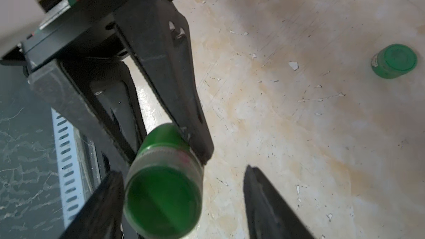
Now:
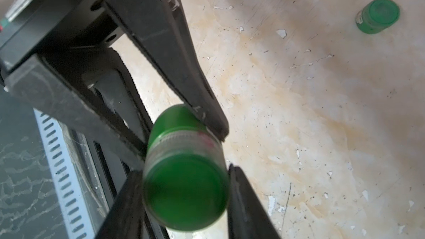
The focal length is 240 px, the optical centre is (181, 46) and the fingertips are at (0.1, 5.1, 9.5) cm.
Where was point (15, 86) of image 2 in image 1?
[35, 83]
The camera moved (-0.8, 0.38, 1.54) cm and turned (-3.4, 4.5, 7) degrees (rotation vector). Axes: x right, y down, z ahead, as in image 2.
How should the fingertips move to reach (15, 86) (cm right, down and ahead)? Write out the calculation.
In image 1: (35, 83)
Lens distortion: small
Corrected for the turn = (35, 83) rotated by (3.4, -4.5, -7) degrees = (15, 89)
Disparity in y = 89 - 86 = 3 px, too small to triangulate
Estimated depth ≈ 9.1 cm
Right of the camera = (x - centre x) · depth / focal length = (15 - 181) · 9.1 / 240 = -6.3 cm
Down from the camera = (y - centre y) · depth / focal length = (86 - 46) · 9.1 / 240 = 1.5 cm
Offset = (right, down, depth) - fingertips = (-6.3, 1.5, 9.1) - (0.1, 5.1, 9.5) = (-6.4, -3.6, -0.4) cm
Between the fingers? no
